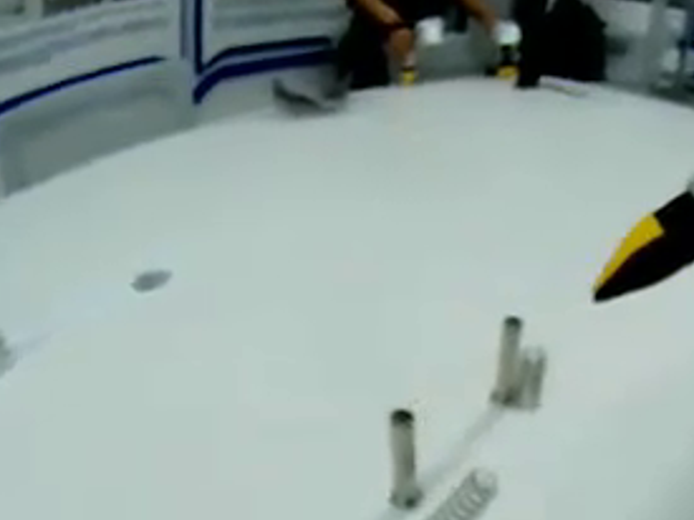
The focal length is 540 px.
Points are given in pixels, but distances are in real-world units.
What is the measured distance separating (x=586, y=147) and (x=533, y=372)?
0.656 m

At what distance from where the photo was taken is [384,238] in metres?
0.528

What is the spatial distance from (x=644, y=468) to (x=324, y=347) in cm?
22.5

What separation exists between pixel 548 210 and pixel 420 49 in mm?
1067

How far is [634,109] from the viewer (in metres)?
1.233

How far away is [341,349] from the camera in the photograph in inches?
14.53

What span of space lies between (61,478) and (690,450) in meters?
0.381

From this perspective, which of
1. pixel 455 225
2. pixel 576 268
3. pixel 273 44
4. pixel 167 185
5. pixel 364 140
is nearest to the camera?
pixel 576 268

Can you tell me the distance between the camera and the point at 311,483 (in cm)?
26.7

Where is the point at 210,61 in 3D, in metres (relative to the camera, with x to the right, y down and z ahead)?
(-0.643, -0.863, 2.212)

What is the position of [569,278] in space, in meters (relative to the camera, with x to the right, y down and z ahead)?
(0.192, 0.014, 0.437)

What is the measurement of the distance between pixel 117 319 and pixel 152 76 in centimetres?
74.9

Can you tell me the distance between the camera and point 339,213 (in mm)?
590

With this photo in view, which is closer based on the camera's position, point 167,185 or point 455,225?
point 455,225

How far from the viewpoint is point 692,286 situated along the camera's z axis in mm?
414

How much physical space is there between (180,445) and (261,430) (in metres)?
0.052

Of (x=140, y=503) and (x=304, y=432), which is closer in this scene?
(x=140, y=503)

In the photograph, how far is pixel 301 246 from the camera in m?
0.524

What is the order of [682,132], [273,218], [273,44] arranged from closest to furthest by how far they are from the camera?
1. [273,218]
2. [682,132]
3. [273,44]

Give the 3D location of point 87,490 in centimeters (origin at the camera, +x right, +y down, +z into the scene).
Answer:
(-16.3, 12.2, 26.9)

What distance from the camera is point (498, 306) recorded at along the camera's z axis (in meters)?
0.403

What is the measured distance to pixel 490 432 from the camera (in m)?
0.285

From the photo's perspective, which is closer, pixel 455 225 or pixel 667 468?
pixel 667 468
